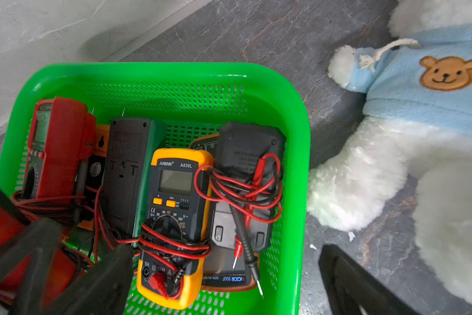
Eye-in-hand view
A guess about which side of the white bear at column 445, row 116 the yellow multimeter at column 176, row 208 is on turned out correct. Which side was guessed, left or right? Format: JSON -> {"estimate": "left"}
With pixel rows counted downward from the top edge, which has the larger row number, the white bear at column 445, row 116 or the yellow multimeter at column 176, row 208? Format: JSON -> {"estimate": "the yellow multimeter"}
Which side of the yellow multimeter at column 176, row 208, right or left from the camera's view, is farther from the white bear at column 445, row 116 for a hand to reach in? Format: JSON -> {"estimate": "left"}
